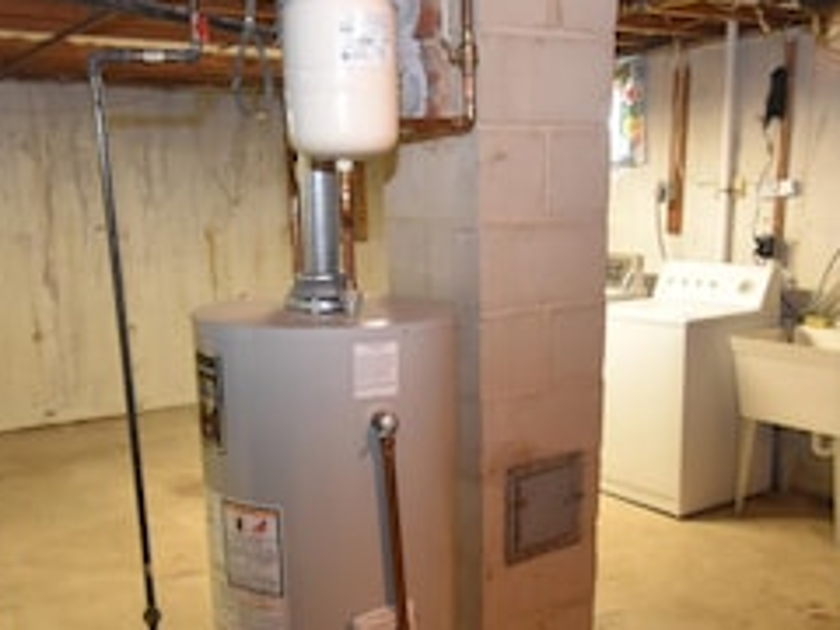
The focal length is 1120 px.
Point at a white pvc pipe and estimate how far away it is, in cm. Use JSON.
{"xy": [729, 141], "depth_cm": 495.5}
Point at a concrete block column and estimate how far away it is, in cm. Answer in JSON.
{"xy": [519, 260], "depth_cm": 263.0}
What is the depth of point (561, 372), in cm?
276.6
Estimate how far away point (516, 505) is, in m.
2.746
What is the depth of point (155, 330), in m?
6.511
